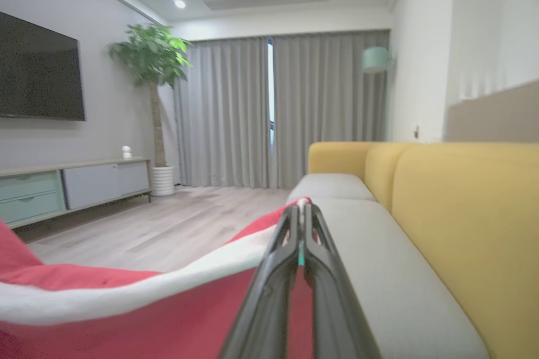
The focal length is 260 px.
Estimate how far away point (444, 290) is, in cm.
58.8
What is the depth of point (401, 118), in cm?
248.2
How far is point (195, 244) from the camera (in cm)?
169.8
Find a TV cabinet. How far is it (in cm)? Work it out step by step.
Location: (57, 187)
Edge pixels: (59, 163), (64, 213)
Size in pixels = sqrt((64 - 59)**2 + (213 - 163)**2) = 50 px
True size ~ 37.3 cm
Depth = focal length * true size / size in pixels = 260 * 37.3 / 50 = 194.0 cm
